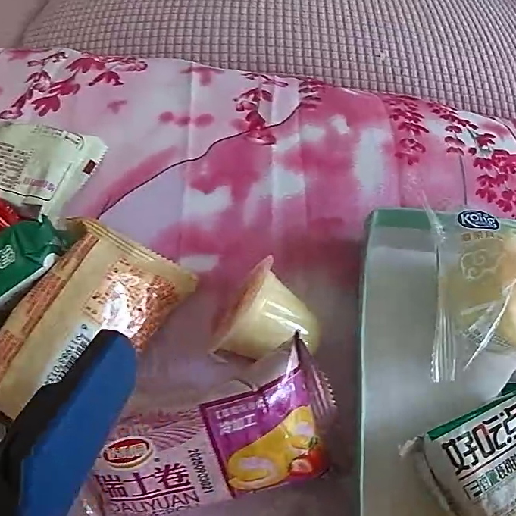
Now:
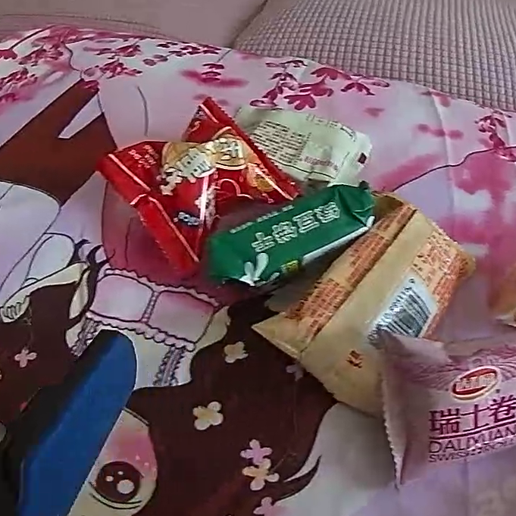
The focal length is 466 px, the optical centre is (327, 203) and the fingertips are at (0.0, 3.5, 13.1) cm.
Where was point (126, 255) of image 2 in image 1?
out of view
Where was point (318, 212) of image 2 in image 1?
out of view
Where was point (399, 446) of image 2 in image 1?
[85, 501]
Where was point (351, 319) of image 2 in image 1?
[23, 373]
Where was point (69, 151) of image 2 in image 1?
out of view
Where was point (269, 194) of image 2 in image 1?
out of view
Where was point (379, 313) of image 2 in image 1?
[48, 366]
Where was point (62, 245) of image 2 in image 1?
out of view
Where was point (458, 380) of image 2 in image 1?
[107, 449]
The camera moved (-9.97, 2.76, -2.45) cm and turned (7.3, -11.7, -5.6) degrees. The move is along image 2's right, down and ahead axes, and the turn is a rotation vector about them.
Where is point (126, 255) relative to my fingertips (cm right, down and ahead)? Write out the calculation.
Match in image 1: out of view, so can't triangulate
Estimated depth ~ 21.5 cm
Right of the camera ~ -10.0 cm
Down from the camera ~ 2.6 cm
From the fingertips = (right, down, depth) - fingertips = (-10.0, 2.6, 21.5) - (0.0, 3.5, 13.1) = (-10.0, -0.9, 8.4) cm
Is that point where the fingertips would close? no
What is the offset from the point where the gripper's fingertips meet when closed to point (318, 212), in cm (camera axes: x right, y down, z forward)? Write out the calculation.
Match in image 1: out of view, so can't triangulate
Estimated depth ~ 19.9 cm
Right of the camera = (x - centre x) * depth / focal length = (318 - 327) * 19.9 / 466 = -0.4 cm
Down from the camera = (y - centre y) * depth / focal length = (212 - 203) * 19.9 / 466 = 0.4 cm
From the fingertips = (right, down, depth) - fingertips = (-0.4, 0.4, 19.9) - (0.0, 3.5, 13.1) = (-0.4, -3.1, 6.8) cm
Is that point where the fingertips would close? no
